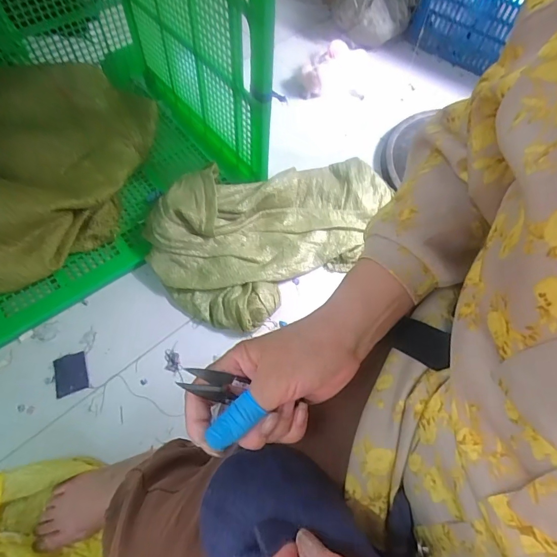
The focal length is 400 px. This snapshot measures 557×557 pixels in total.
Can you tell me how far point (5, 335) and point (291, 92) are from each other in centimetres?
98.8

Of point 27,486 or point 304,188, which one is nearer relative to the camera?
point 27,486

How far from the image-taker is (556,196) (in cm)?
17.4

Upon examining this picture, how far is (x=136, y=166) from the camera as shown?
100.1 cm

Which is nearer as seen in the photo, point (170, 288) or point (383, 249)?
point (383, 249)

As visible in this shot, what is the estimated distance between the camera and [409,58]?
4.247 ft

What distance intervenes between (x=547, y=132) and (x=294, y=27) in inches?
53.87

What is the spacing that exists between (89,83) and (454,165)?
99.0 centimetres

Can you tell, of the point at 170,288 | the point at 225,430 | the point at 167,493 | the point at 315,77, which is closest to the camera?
the point at 225,430

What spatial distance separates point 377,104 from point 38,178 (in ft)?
3.19

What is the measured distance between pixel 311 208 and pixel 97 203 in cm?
49.2

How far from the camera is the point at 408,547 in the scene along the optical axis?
0.982 ft

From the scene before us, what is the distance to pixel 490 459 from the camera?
22.8 centimetres

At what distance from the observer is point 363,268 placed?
0.995 feet

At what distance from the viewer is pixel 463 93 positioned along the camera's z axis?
1348 mm

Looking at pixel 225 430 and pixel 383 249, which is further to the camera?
pixel 383 249

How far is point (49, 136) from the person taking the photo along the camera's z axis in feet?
2.94

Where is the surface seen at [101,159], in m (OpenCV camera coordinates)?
(-0.422, -0.282, 0.947)

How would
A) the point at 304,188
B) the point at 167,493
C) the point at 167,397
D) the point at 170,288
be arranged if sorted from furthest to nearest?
the point at 304,188 → the point at 170,288 → the point at 167,397 → the point at 167,493

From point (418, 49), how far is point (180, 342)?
116.9 cm

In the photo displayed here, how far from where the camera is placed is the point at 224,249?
887 mm

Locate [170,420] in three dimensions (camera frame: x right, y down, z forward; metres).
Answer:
(-0.208, 0.274, 0.770)

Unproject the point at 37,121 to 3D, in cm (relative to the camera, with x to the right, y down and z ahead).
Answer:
(-53.3, -34.7, 88.0)
